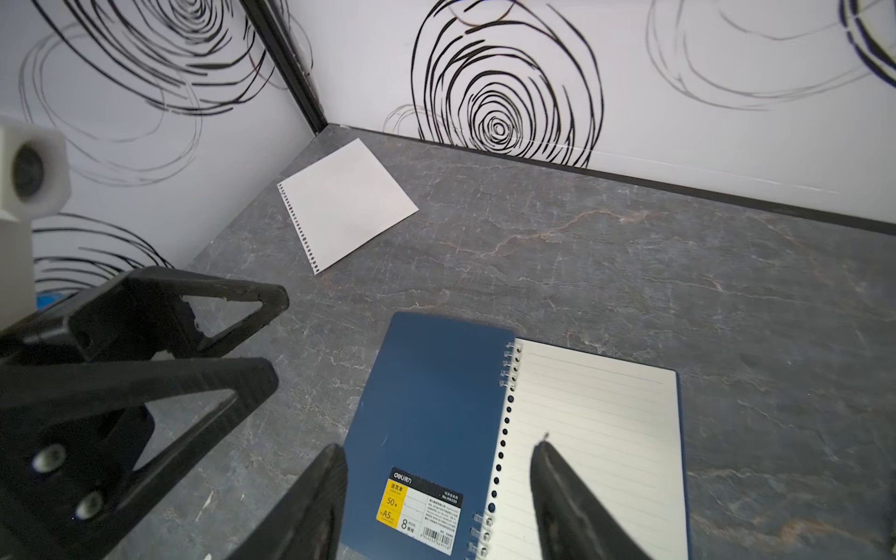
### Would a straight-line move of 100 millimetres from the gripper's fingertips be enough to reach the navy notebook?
No

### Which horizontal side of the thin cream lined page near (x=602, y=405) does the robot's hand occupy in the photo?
Left

